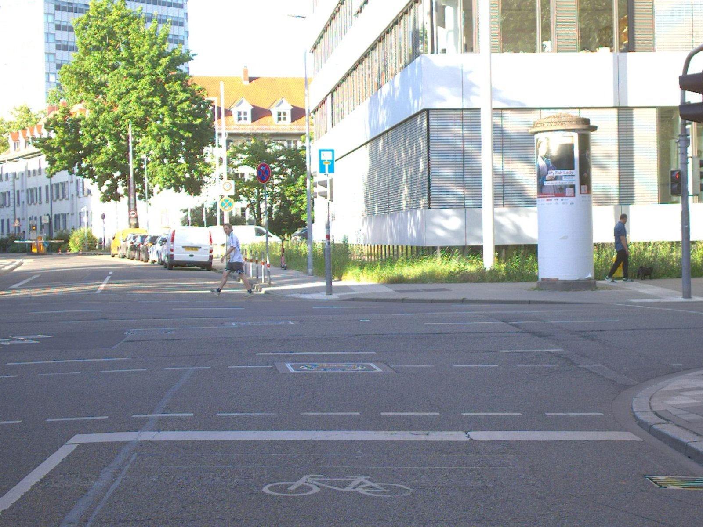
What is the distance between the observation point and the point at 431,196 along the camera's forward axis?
49.3m

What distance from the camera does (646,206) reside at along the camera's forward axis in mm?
47470

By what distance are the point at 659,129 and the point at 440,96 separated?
713 centimetres

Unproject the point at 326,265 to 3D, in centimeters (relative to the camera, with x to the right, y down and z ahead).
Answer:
(-82, 8, 5022)

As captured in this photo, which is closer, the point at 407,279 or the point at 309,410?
the point at 309,410

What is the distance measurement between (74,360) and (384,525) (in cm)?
1084

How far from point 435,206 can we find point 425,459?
125ft

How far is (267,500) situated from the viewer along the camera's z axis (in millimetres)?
8764

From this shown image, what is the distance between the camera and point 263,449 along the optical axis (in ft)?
35.4

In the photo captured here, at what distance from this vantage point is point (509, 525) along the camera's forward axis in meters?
8.12

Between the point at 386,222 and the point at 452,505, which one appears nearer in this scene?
the point at 452,505

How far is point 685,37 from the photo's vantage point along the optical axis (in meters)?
47.6

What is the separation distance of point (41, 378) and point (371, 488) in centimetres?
786

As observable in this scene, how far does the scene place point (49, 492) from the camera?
9.14m

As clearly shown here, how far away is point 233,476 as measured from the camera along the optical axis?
9669 mm

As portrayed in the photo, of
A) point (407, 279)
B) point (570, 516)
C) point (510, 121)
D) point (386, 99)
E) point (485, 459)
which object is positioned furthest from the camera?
point (386, 99)

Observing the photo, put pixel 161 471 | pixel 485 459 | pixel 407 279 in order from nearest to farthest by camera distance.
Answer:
pixel 161 471 → pixel 485 459 → pixel 407 279

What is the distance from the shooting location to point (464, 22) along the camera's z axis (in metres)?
47.8

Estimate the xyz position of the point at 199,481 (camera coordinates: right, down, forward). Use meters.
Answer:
(-0.94, 1.34, 9.33)

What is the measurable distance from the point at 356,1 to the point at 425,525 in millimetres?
67495

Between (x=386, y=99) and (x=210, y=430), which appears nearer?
(x=210, y=430)

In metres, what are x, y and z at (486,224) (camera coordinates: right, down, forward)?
(4.21, -1.21, 47.03)

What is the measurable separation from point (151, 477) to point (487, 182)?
3808 centimetres
